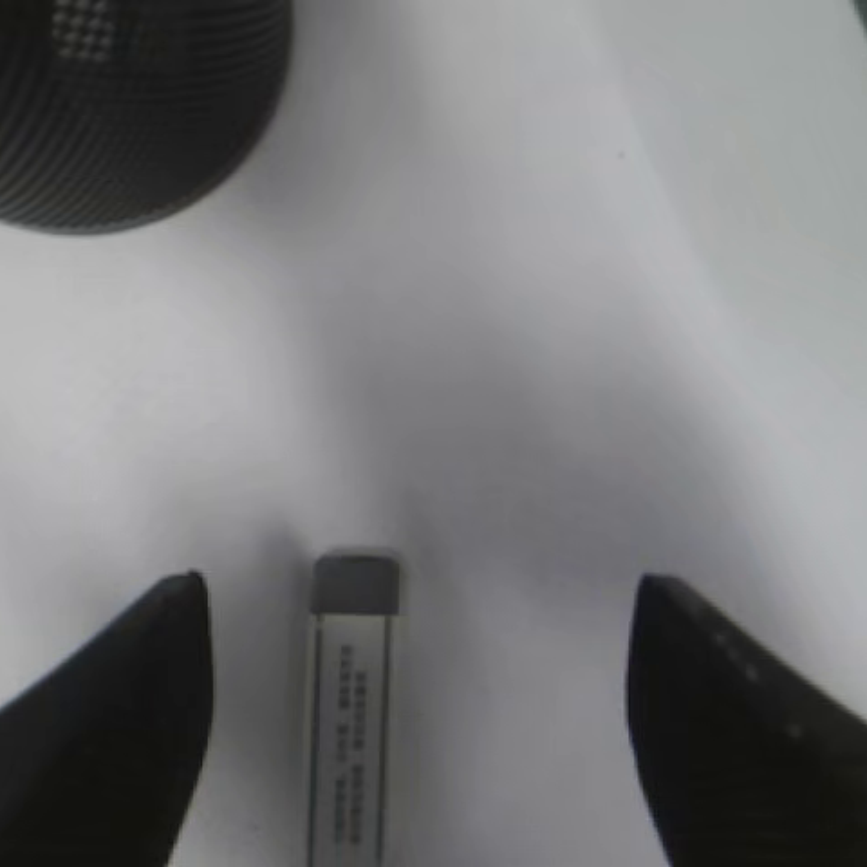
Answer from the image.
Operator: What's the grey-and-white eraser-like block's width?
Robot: 1.0 centimeters
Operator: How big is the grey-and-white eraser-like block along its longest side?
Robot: 1.5 centimeters
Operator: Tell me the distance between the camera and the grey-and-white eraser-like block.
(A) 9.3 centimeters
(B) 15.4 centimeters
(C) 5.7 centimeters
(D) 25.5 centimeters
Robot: B
